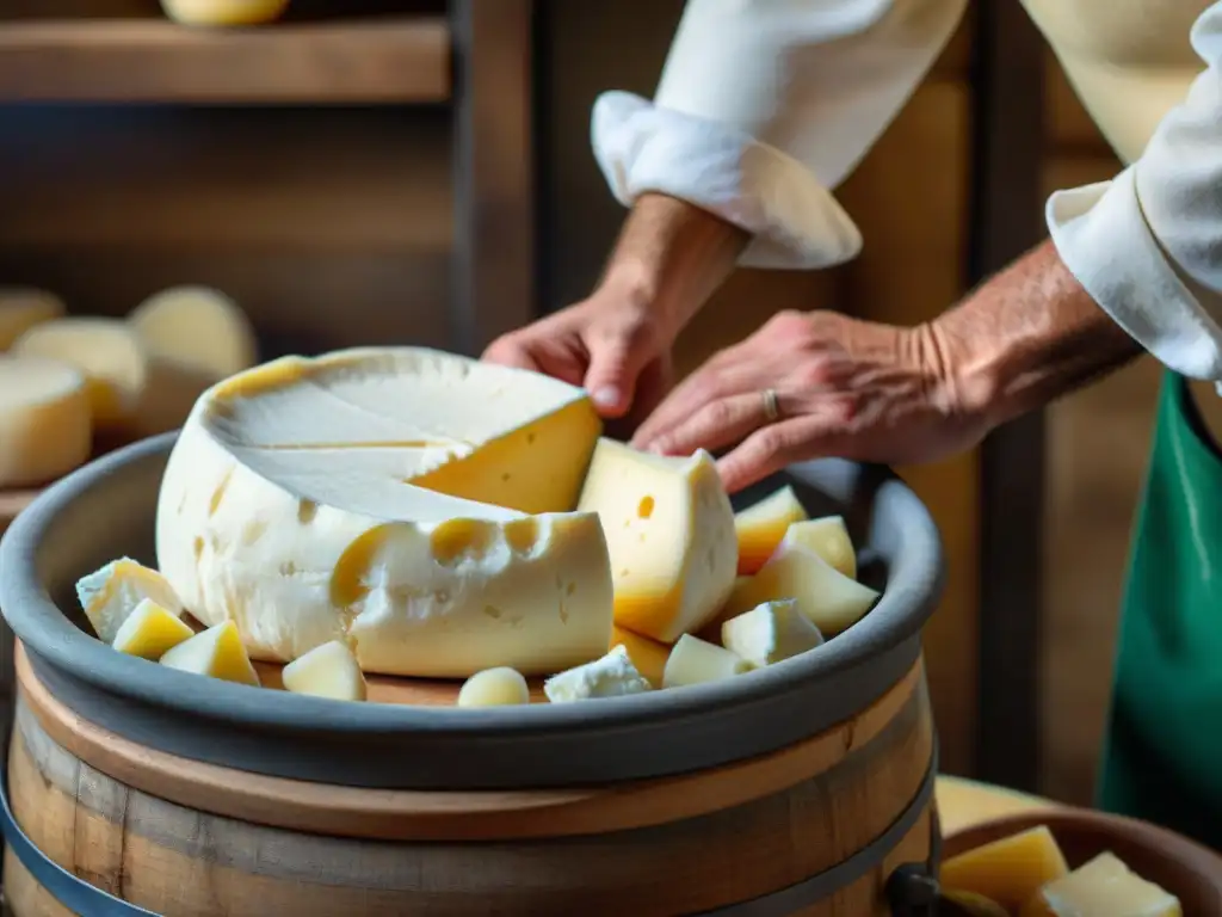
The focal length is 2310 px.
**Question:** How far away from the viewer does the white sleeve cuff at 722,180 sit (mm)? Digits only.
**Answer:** 1222

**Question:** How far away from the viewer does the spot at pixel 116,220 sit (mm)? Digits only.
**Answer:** 1611

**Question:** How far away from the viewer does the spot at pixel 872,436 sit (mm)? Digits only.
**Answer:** 1070

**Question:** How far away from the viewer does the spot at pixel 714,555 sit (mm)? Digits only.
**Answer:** 931

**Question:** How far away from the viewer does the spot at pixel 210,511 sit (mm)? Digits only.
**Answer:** 913

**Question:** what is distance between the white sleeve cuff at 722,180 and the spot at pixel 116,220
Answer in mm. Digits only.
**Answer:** 562

